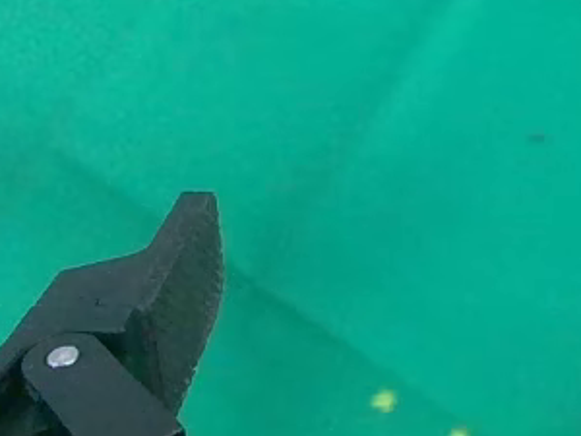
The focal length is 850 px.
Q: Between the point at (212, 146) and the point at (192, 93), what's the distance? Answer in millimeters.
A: about 57 millimeters
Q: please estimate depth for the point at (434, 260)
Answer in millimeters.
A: about 594 millimeters
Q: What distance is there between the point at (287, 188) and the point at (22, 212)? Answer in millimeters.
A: about 285 millimeters
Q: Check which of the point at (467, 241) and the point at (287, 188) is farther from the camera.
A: the point at (287, 188)
